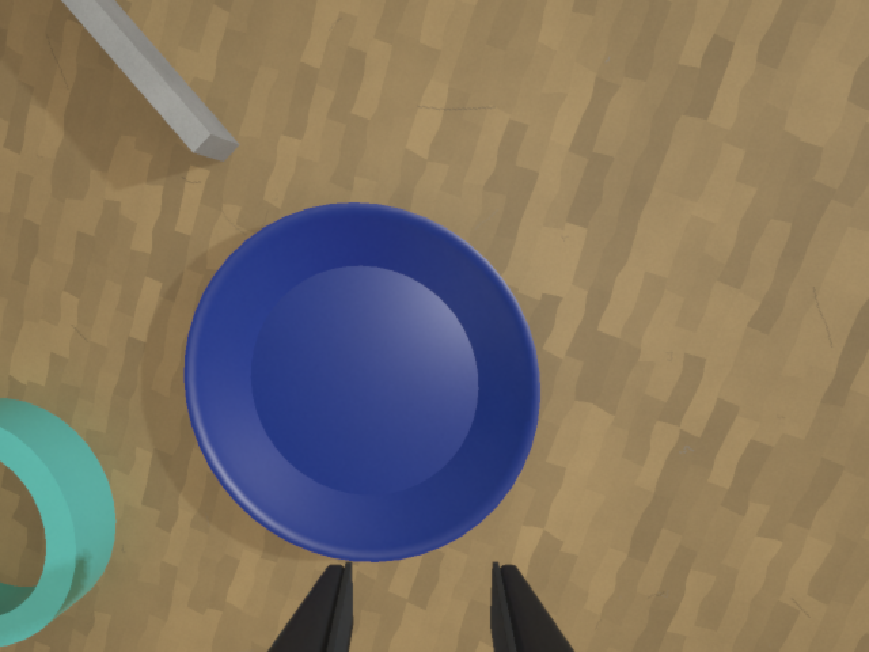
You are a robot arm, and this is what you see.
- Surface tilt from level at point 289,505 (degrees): 25
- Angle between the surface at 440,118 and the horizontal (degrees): 0
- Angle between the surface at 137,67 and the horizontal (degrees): 0
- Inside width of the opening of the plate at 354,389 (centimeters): 13.4
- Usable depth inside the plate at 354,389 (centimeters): 1.0
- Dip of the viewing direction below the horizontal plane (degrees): 79
